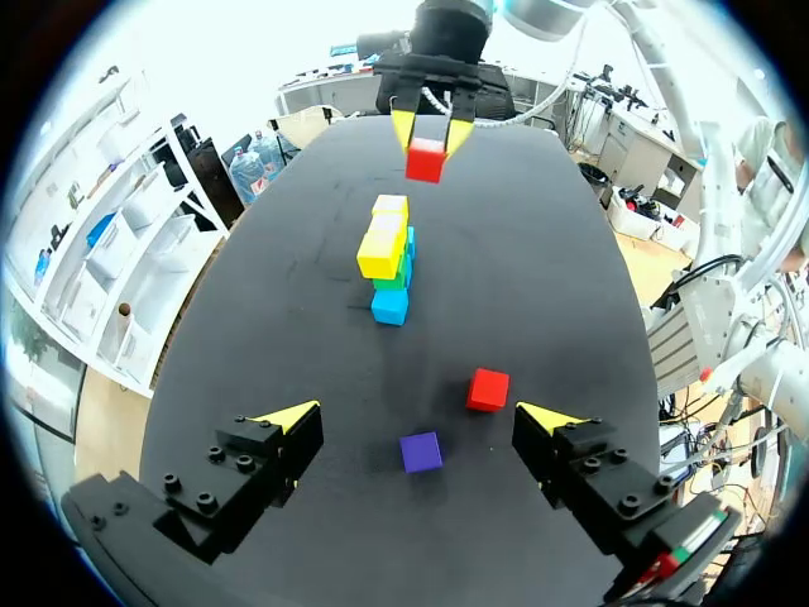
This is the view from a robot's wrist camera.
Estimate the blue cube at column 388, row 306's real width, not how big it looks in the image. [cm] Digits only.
3.6

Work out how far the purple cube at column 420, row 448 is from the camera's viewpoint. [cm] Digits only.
19.3

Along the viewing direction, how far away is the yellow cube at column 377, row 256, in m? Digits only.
0.219

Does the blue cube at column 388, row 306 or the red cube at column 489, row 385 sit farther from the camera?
blue cube

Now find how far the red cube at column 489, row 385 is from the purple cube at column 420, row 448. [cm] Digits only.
8.0

